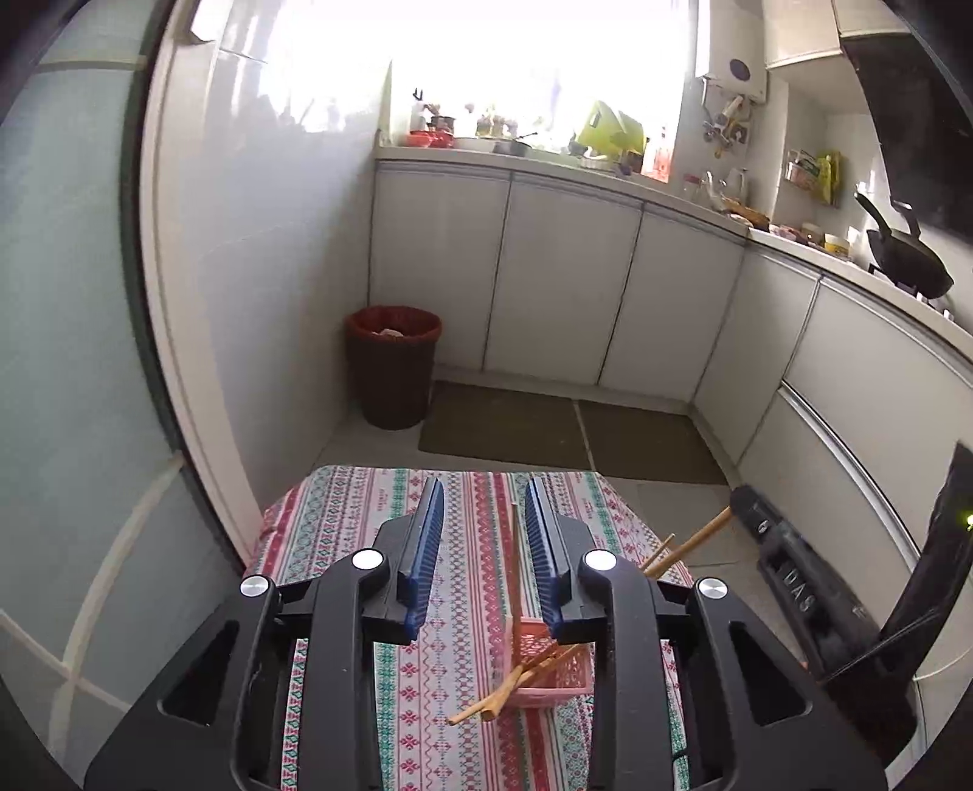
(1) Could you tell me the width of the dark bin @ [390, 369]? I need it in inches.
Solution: about 9.2in
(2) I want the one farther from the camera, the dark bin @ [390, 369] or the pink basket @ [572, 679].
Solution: the dark bin
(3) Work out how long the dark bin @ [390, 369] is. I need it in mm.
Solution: about 372mm
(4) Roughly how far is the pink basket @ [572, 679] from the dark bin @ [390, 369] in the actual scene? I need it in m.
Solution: about 0.840m
